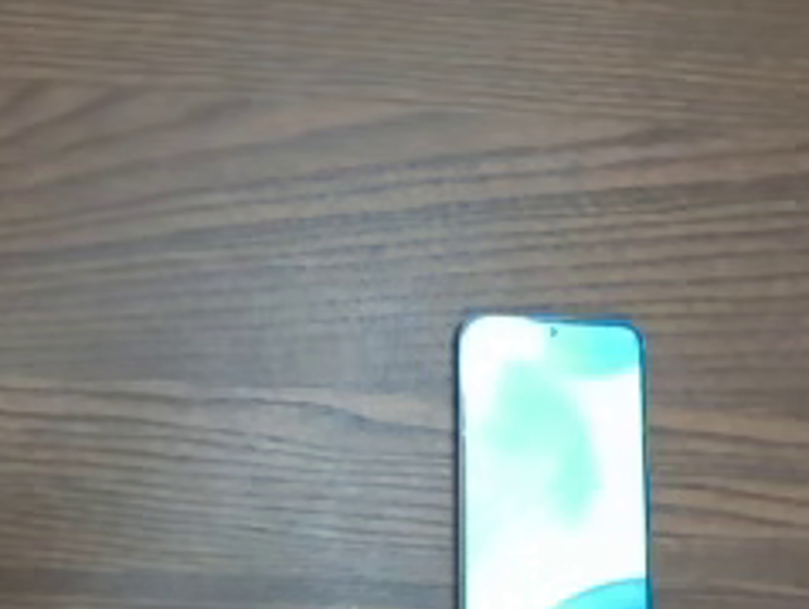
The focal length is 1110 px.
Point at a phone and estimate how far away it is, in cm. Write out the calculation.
Position in the image: (548, 372)
Opposite edges: (460, 525), (647, 522)
Span in pixels = √((647 − 460)² + (525 − 522)²) = 187 px
Real span ≈ 7.5 cm
Distance = focal length × real span ÷ span in pixels = 1110 × 7.5 ÷ 187 = 44.5 cm
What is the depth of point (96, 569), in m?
0.42
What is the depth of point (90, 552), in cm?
42.2
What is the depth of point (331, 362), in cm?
44.2
